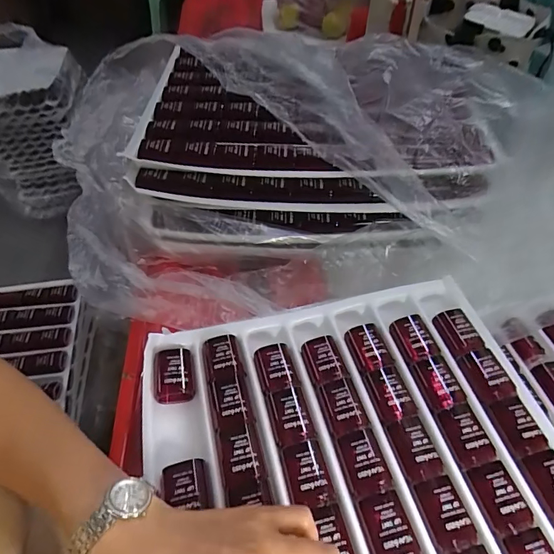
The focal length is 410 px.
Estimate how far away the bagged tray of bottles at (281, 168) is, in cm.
49.7
